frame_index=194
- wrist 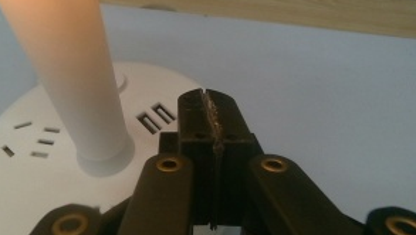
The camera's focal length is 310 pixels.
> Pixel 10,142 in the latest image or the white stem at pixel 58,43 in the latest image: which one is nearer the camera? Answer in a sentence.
The white stem at pixel 58,43 in the latest image is nearer.
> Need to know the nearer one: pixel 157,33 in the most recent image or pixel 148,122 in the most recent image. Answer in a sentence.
It looks like pixel 148,122 in the most recent image is nearer.
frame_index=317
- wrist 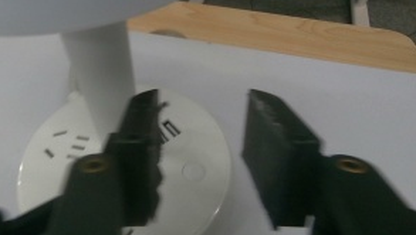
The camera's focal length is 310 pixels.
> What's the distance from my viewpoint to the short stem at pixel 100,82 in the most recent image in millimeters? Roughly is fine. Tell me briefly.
Looks like 110 millimetres.
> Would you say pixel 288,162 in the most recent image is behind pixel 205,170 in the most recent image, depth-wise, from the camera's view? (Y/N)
N
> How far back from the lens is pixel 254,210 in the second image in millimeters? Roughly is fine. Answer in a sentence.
I'd estimate 187 millimetres.
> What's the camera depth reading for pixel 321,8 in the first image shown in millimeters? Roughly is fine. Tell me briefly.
About 307 millimetres.
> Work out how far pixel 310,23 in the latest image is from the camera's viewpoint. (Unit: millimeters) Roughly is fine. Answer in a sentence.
The camera is 365 millimetres from pixel 310,23 in the latest image.
